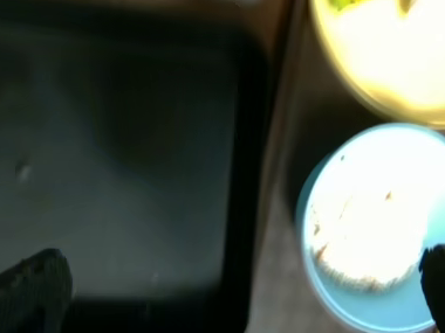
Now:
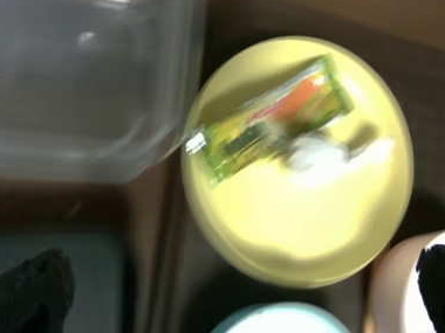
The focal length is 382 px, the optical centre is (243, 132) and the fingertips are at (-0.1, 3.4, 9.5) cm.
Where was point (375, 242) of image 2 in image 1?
out of view
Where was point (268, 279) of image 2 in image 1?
[385, 111]
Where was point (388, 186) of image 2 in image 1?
out of view
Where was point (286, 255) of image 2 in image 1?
[401, 97]
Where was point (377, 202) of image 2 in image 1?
out of view
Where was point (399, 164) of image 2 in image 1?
out of view
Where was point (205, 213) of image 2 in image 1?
[328, 42]
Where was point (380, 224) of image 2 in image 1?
out of view
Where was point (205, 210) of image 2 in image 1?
[327, 40]
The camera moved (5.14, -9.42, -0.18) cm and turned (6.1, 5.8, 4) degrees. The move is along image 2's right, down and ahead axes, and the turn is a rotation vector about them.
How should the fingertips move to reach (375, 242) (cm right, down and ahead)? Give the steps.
In image 1: out of view, so can't triangulate
Estimated depth ≈ 29.7 cm
Right of the camera = (x - centre x) * depth / focal length = (375 - 243) * 29.7 / 382 = 10.3 cm
Down from the camera = (y - centre y) * depth / focal length = (242 - 132) * 29.7 / 382 = 8.6 cm
From the fingertips = (right, down, depth) - fingertips = (10.3, 8.6, 29.7) - (-0.1, 3.4, 9.5) = (10.4, 5.2, 20.2) cm
Would closing now pinch that exact spot? no
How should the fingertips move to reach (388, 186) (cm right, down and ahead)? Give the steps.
In image 1: out of view, so can't triangulate
Estimated depth ≈ 31.8 cm
Right of the camera = (x - centre x) * depth / focal length = (388 - 243) * 31.8 / 382 = 12.1 cm
Down from the camera = (y - centre y) * depth / focal length = (186 - 132) * 31.8 / 382 = 4.5 cm
From the fingertips = (right, down, depth) - fingertips = (12.1, 4.5, 31.8) - (-0.1, 3.4, 9.5) = (12.2, 1.1, 22.3) cm
Would closing now pinch that exact spot? no
